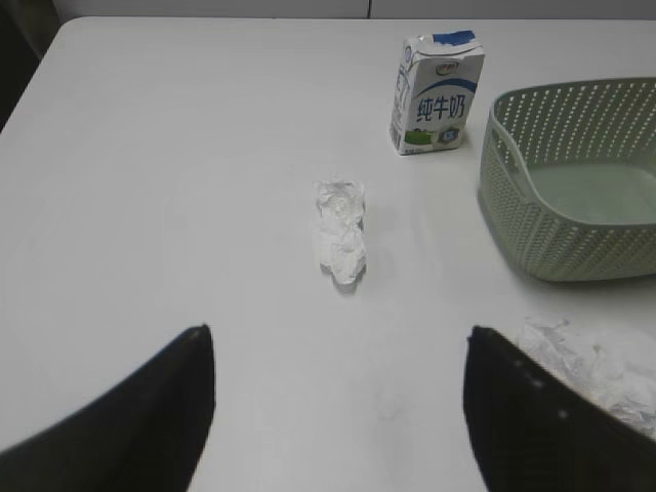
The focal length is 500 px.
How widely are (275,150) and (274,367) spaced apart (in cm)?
22.3

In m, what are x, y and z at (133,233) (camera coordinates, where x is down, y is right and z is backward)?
(0.003, -0.161, -0.419)

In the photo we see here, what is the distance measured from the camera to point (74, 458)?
6.8 centimetres

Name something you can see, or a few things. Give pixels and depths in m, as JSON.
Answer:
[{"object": "milk carton", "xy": [438, 92], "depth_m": 0.447}]

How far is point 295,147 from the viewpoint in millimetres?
493

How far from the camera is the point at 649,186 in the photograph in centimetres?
47.0

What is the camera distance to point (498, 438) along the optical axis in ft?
0.325

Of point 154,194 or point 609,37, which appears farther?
point 609,37

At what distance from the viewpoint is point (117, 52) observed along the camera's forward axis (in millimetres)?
586

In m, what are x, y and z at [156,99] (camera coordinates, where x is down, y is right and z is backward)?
(-0.136, -0.181, -0.533)

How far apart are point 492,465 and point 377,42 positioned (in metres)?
0.584

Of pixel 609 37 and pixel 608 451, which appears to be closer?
pixel 608 451

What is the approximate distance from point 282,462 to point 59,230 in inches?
10.36

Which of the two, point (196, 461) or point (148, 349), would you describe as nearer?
point (196, 461)

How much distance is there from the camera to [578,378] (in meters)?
0.329

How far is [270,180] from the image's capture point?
46.2 cm

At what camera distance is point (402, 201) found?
0.451 m

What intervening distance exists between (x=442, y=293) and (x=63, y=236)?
30.9 centimetres
